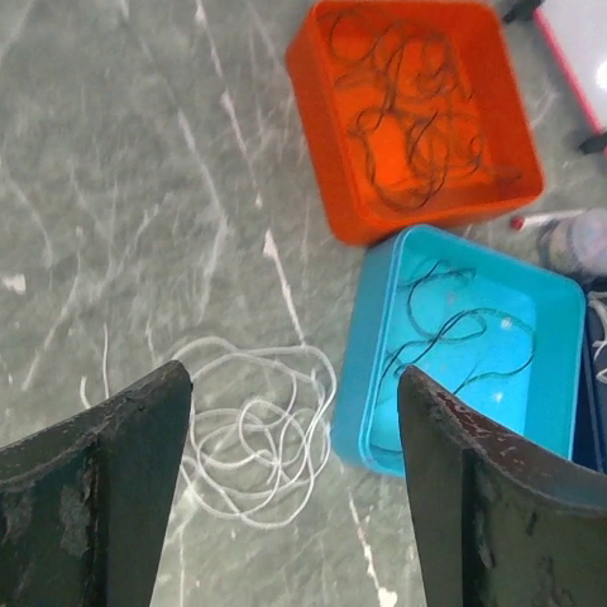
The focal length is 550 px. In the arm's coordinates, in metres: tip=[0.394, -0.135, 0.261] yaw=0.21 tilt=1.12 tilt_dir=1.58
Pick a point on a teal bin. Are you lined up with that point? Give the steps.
Teal bin: at (467, 312)
Where the gripper would land if lowered vertically: (169, 395)
Error right in the picture: about 0.251 m
Error up in the picture: about 0.077 m
Picture right, in the arm's axes = (cos(yaw), sin(yaw)) = (cos(0.21), sin(0.21)) = (0.978, 0.208)
Picture up, in the arm's axes = (-sin(yaw), cos(yaw)) = (-0.208, 0.978)
Move = error right * picture right + error up * picture up = 0.251 * (0.978, 0.208) + 0.077 * (-0.208, 0.978) = (0.229, 0.128) m
New position = tip + move = (0.394, -0.135) + (0.229, 0.128) = (0.623, -0.007) m
Length of the move = sqrt(0.229^2 + 0.128^2) = 0.262 m
Lined up (within 0.02 m)? 0.262 >= 0.02, so no
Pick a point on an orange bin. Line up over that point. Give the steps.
Orange bin: at (421, 146)
Where the gripper would land if lowered vertically: (169, 395)
Error right in the picture: about 0.205 m
Error up in the picture: about 0.225 m
Picture right, in the arm's axes = (cos(yaw), sin(yaw)) = (cos(0.21), sin(0.21)) = (0.978, 0.208)
Picture up, in the arm's axes = (-sin(yaw), cos(yaw)) = (-0.208, 0.978)
Move = error right * picture right + error up * picture up = 0.205 * (0.978, 0.208) + 0.225 * (-0.208, 0.978) = (0.154, 0.263) m
New position = tip + move = (0.394, -0.135) + (0.154, 0.263) = (0.548, 0.128) m
Length of the move = sqrt(0.154^2 + 0.263^2) = 0.305 m
Lined up already (within 0.02 m)? 0.305 >= 0.02, so no
